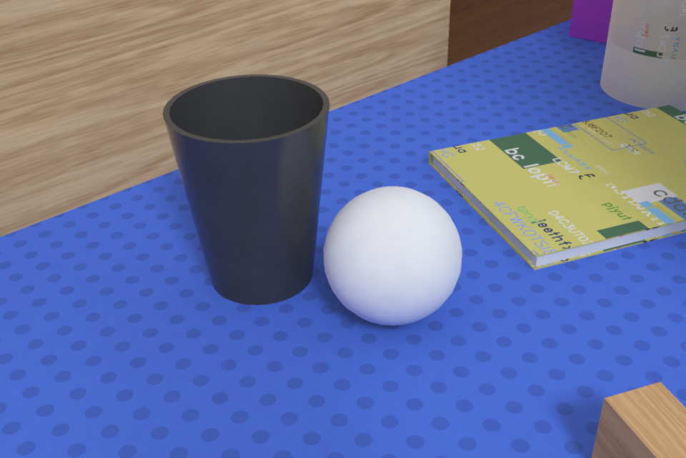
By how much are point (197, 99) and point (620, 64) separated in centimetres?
35.0

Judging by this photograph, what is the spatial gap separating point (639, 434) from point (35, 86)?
622 mm

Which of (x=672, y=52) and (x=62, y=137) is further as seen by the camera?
(x=62, y=137)

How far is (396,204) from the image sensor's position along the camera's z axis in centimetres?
36.6

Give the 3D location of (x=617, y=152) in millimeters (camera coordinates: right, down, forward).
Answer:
(179, -50, 525)

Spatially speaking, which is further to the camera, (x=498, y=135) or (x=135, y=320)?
(x=498, y=135)

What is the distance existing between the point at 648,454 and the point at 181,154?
23.0cm

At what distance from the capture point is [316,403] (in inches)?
13.90

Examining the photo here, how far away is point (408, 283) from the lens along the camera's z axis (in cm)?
35.8

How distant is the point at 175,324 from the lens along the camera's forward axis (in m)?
0.401

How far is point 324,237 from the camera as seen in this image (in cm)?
46.4

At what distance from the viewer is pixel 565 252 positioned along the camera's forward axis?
437mm

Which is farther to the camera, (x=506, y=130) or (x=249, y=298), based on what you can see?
(x=506, y=130)

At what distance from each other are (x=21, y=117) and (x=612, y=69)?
1.681 ft

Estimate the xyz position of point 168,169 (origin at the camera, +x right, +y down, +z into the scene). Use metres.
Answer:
(-0.188, -0.064, 0.864)

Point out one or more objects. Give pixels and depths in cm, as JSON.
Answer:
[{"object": "book", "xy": [577, 184], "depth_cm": 49.2}, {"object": "cup", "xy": [252, 179], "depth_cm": 36.3}]

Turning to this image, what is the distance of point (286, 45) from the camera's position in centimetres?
90.5

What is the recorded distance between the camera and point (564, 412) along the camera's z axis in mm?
345
